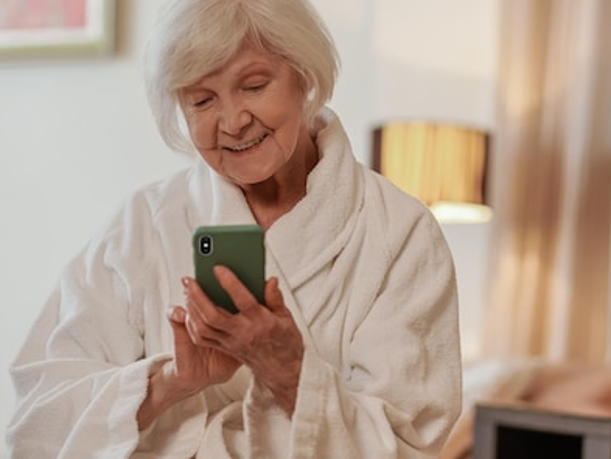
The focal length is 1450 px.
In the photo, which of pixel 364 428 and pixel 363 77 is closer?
pixel 364 428

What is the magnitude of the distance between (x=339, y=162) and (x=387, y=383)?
0.36 metres

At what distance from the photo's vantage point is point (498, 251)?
445 cm

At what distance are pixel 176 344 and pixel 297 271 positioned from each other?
0.88ft

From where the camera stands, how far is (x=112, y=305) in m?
2.13

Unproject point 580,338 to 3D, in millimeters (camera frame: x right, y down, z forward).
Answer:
(826, 327, 4342)

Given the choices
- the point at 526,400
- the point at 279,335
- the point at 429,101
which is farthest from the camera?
the point at 429,101

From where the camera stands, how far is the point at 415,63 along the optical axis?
4.62 metres

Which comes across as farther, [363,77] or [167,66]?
[363,77]

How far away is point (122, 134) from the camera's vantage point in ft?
16.5

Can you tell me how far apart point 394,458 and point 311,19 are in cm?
64

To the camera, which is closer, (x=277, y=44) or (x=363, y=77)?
(x=277, y=44)

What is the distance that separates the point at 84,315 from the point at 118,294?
6 centimetres

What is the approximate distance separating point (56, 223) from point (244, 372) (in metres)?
3.09

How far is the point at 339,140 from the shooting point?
2196 millimetres

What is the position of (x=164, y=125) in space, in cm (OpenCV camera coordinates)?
(-21, -15, 215)

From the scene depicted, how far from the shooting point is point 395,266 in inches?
82.5

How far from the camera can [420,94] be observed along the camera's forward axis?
4608mm

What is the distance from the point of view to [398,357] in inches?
78.8

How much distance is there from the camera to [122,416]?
1975mm

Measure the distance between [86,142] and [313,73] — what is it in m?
3.06

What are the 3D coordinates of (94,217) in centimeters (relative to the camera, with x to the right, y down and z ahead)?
(-73, -4, 504)

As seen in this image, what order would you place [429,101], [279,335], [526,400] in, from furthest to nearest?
[429,101] → [526,400] → [279,335]
